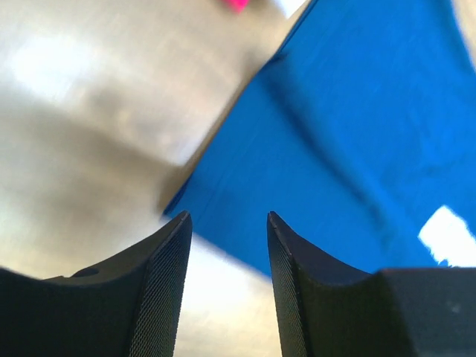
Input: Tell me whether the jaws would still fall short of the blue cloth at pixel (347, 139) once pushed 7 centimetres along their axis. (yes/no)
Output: yes
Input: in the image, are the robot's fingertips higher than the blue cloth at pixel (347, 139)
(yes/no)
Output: No.
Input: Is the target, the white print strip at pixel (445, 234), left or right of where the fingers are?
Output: Going by the photo, right.
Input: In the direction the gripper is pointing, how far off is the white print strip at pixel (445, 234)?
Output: Approx. 9.3 centimetres.
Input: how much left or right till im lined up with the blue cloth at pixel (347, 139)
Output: It comes to 9.8 centimetres right.
